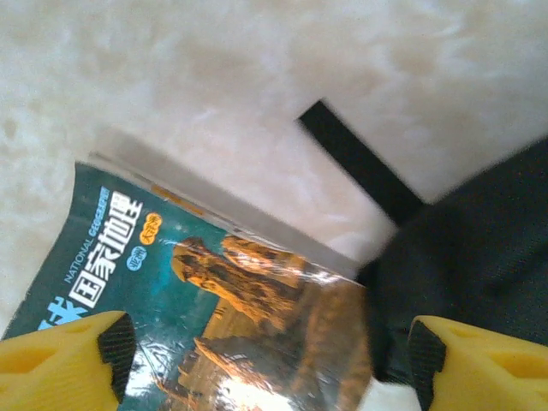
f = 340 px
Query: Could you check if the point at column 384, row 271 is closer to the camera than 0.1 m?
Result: No.
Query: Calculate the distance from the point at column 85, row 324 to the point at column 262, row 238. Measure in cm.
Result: Around 13.8 cm.
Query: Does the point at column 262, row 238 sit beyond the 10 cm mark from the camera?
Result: Yes.
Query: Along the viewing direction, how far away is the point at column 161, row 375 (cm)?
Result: 21.1 cm or so.
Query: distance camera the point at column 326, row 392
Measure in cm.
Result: It's roughly 21.6 cm from the lens.
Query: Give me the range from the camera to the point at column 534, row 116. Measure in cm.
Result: Roughly 24.8 cm.
